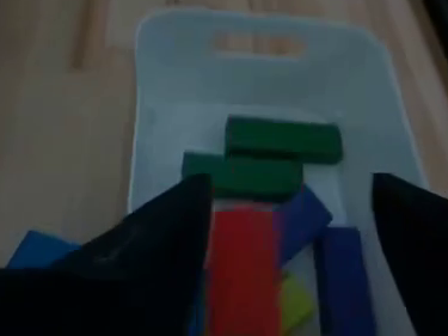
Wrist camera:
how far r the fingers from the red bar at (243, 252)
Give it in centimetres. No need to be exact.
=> Distance is 9 centimetres.
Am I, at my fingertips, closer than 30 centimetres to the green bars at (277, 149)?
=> yes
